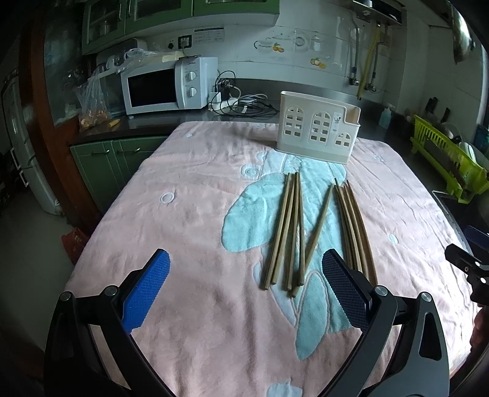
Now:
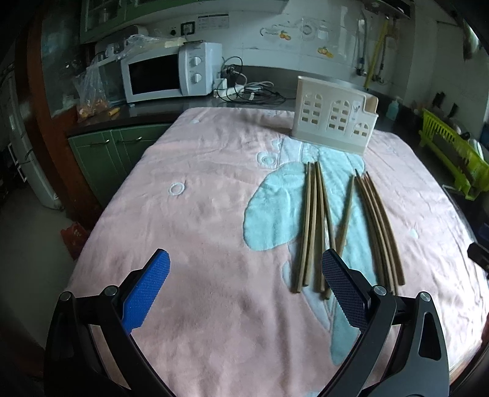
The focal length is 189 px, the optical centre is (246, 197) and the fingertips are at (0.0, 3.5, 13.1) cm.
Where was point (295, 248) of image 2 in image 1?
[267, 250]
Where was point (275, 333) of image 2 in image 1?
[243, 323]
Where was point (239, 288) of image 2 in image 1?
[213, 282]
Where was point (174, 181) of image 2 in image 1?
[165, 191]
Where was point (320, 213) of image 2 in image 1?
[293, 219]
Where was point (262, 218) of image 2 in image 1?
[239, 224]
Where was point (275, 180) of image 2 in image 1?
[254, 190]
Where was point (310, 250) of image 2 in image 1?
[281, 252]
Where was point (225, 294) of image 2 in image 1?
[201, 287]
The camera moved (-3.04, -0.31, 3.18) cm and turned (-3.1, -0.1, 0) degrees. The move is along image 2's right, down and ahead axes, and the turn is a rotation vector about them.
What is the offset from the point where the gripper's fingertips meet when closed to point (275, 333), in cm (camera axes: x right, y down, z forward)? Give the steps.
Same point in image 1: (243, 323)
Lens distortion: too large to triangulate
Estimated depth ~ 14.2 cm
Right of the camera ~ 2.7 cm
Down from the camera ~ 12.8 cm
Offset = (right, down, depth) - fingertips = (2.7, 12.8, 14.2) - (0.0, 3.5, 13.1) = (2.7, 9.3, 1.1) cm
Would the fingertips close on that exact spot? no
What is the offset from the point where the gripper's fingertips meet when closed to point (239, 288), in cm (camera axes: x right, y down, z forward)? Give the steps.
Same point in image 1: (213, 282)
Lens distortion: too large to triangulate
Estimated depth ~ 17.5 cm
Right of the camera ~ -0.7 cm
Down from the camera ~ 9.2 cm
Offset = (right, down, depth) - fingertips = (-0.7, 9.2, 17.5) - (0.0, 3.5, 13.1) = (-0.7, 5.7, 4.4) cm
Would the fingertips close on that exact spot? no
